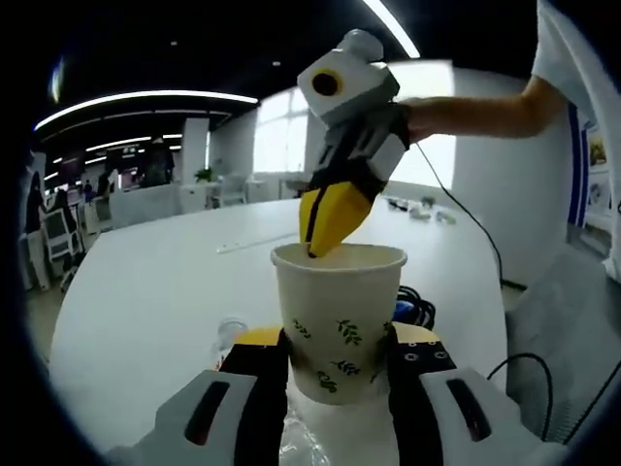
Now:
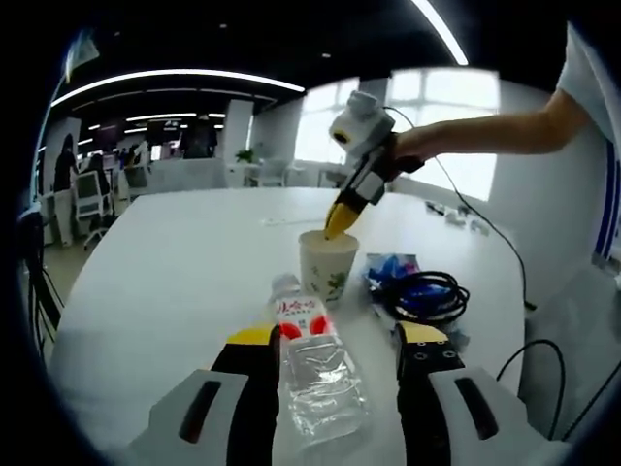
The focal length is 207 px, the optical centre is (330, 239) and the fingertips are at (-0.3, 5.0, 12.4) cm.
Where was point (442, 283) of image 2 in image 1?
[407, 299]
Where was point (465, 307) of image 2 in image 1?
[433, 320]
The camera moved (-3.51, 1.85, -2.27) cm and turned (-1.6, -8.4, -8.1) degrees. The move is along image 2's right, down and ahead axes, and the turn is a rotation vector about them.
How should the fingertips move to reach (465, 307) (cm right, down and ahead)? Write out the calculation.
Same point in image 1: (433, 320)
Lens distortion: large, but it mostly cancels out here
With the camera's turn undone = (433, 320) rotated by (1.6, 8.4, 8.1) degrees = (459, 337)
Parallax in y = 337 − 307 = 30 px
Pixels from centre = 337 − 239 = 98 px
Depth = (focal length × move down − pixels from centre × move ahead) / parallax = (207 × 1.85 − 98 × (-2.27)) / 30 = (382.95 − (-222.46)) / 30 = 605.41 / 30 = 20.2 cm
Right of the camera ≈ 16.3 cm
Down from the camera ≈ 8.2 cm
Offset = (right, down, depth) − fingertips = (16.3, 8.2, 20.2) − (-0.3, 5.0, 12.4) = (16.6, 3.2, 7.8) cm
Between the fingers? no
